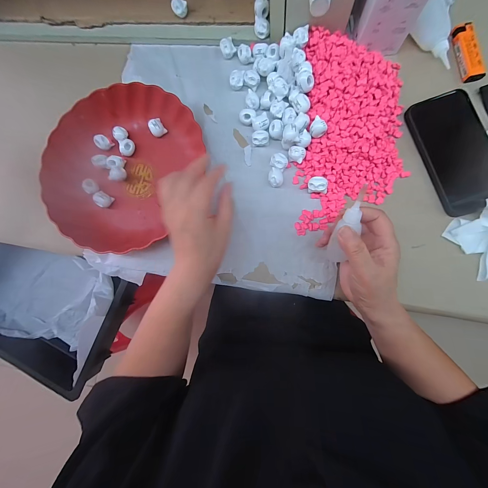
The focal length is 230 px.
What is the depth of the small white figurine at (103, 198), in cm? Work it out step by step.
Endpoints: (93, 194), (111, 205)
Real size ≈ 3.3 cm
Size in the image = √((111 − 93)² + (205 − 194)²) = 21 px
Depth = focal length × real size / size in the image = 230 × 3.3 / 21 = 36.1 cm
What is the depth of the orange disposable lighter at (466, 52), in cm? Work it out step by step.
Endpoints: (459, 24), (475, 81)
Real size ≈ 8.1 cm
Size in the image = √((475 − 459)² + (81 − 24)²) = 59 px
Depth = focal length × real size / size in the image = 230 × 8.1 / 59 = 31.6 cm
